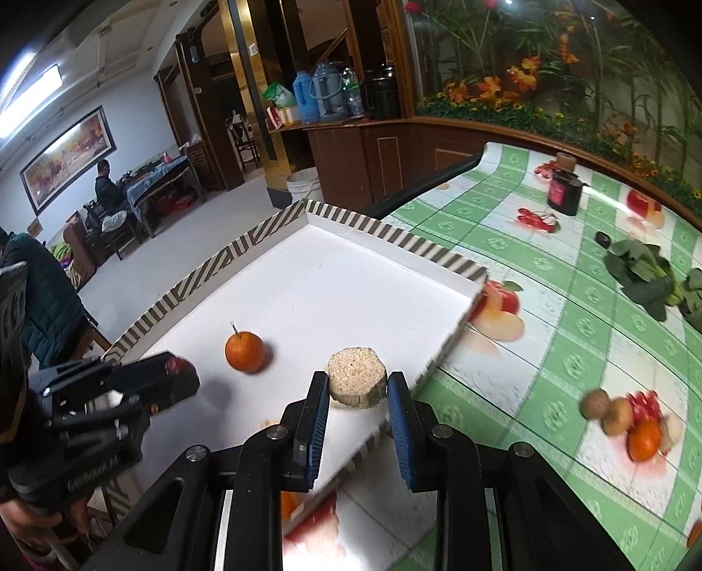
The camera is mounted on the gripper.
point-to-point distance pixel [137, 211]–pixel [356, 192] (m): 2.93
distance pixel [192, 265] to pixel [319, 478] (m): 2.22
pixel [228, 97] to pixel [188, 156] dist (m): 1.19
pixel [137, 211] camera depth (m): 2.40
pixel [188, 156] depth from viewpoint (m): 2.91
